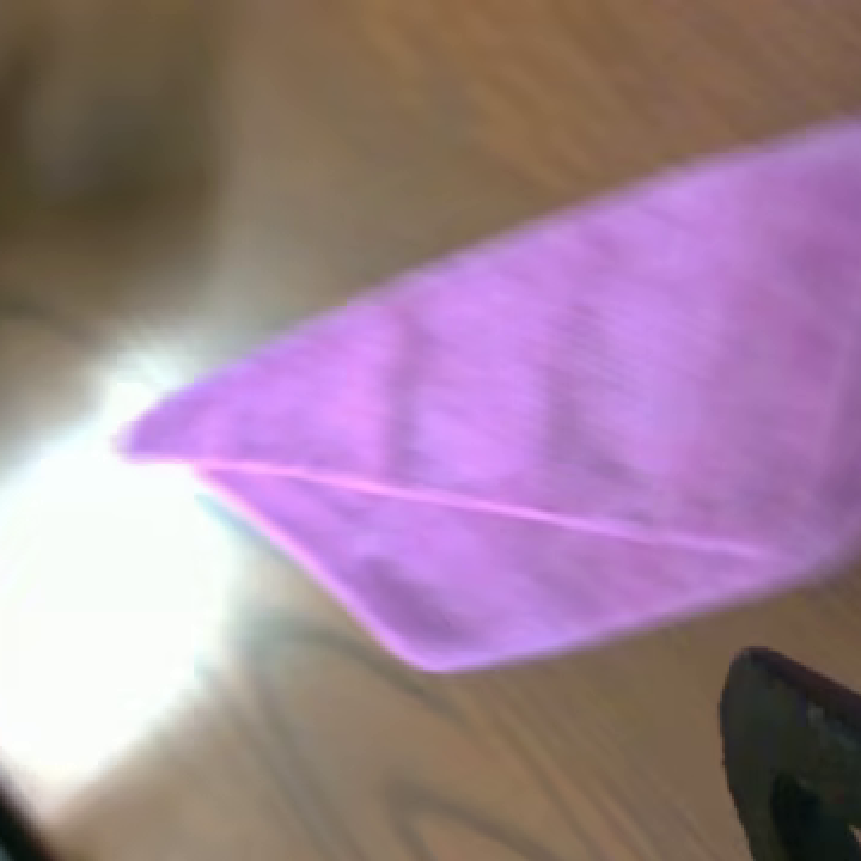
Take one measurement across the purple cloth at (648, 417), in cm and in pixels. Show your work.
Real span ≈ 17.6 cm
Endpoints: (568, 210), (721, 605)
Span in pixels = √((721 − 568)² + (605 − 210)²) = 424 px
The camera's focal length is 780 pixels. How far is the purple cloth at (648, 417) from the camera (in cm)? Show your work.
Distance = focal length × real span / span in pixels = 780 × 17.6 / 424 = 32.4 cm
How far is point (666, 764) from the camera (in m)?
0.33
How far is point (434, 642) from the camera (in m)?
0.34
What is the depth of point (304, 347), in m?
0.34
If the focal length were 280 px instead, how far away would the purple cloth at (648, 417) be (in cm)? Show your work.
Distance = focal length × real span / span in pixels = 280 × 17.6 / 424 = 11.6 cm
